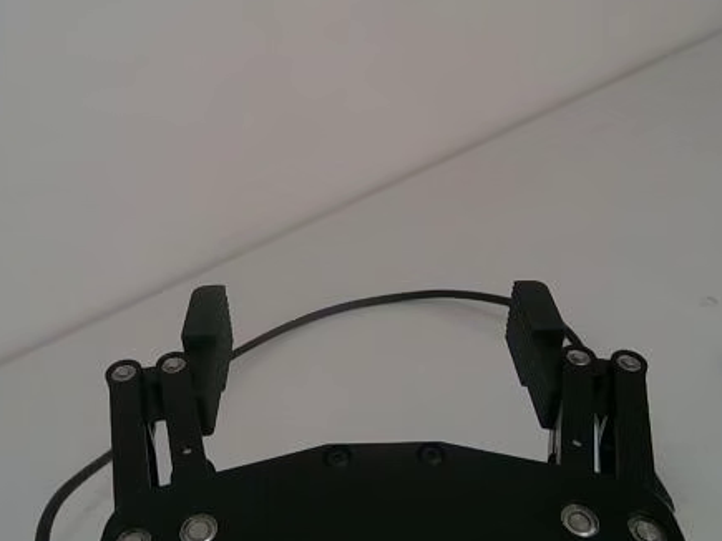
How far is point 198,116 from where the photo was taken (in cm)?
43.4

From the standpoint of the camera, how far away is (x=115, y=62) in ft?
1.27

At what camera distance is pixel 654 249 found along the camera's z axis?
0.39 metres

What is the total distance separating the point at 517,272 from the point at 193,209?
22.6 cm

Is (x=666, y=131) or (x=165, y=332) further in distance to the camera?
(x=666, y=131)

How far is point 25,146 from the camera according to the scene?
1.246 ft

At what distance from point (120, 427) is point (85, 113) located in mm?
308

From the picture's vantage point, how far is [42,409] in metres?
0.39

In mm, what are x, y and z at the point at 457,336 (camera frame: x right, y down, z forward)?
(54, 36, 369)

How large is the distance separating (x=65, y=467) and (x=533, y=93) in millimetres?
493

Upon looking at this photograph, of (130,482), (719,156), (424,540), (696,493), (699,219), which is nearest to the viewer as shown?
(424,540)

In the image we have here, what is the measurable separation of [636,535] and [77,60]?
1.254ft

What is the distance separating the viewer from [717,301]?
1.098ft

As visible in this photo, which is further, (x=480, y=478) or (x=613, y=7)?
(x=613, y=7)

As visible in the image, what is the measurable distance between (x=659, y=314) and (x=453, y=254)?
141 millimetres

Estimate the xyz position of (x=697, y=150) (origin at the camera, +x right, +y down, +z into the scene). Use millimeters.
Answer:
(246, -88, 477)

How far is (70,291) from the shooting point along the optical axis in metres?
0.43

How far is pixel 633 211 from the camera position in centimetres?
42.8

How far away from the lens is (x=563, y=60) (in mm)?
612

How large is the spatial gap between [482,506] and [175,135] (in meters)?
0.38

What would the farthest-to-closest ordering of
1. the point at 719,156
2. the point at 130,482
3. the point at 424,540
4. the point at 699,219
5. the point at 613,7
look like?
1. the point at 613,7
2. the point at 719,156
3. the point at 699,219
4. the point at 130,482
5. the point at 424,540

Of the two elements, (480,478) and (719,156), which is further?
(719,156)

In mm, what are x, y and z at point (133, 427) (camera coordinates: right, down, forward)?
(-48, 33, 139)
